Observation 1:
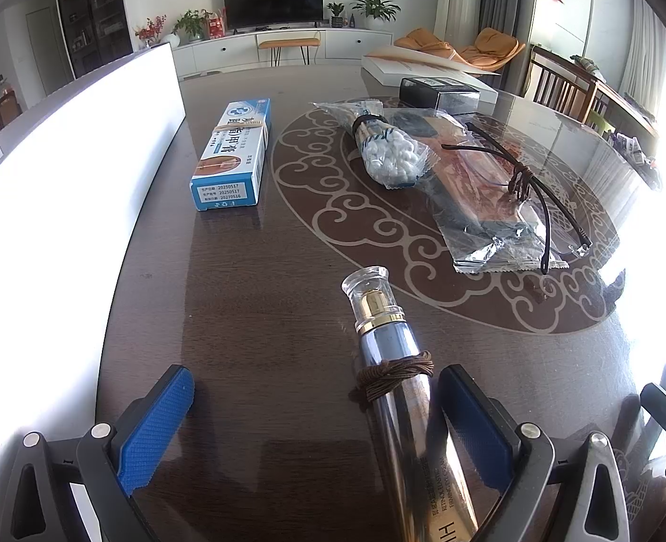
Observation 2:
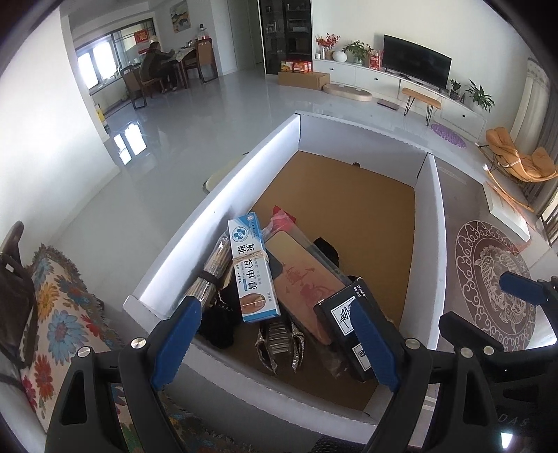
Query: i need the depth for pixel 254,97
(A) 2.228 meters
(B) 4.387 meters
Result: (A)
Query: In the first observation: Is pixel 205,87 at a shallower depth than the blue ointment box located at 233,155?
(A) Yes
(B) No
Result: (B)
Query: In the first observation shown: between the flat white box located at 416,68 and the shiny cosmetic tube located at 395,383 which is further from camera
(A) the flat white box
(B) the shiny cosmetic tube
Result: (A)
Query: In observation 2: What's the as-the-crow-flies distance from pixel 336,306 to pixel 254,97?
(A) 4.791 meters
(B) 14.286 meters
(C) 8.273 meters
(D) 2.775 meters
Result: (D)
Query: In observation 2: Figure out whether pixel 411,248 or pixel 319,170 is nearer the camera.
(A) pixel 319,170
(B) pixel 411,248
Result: (B)
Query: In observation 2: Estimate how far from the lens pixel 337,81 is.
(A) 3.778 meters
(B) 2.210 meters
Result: (B)
